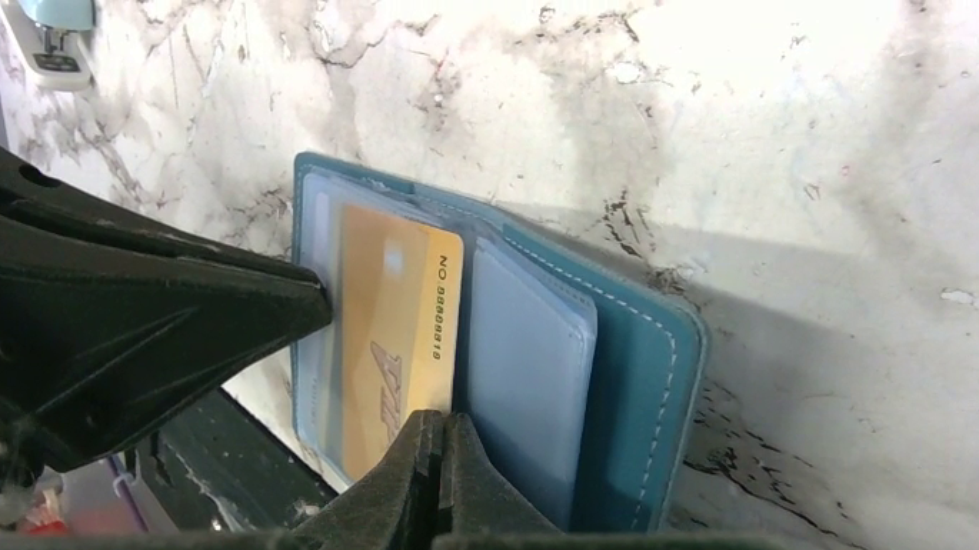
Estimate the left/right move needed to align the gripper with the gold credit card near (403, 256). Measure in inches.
0.4 in to the left.

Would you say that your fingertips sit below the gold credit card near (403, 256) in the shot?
Yes.

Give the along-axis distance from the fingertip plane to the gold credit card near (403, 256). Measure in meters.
0.033 m.

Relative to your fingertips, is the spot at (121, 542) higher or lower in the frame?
Lower.

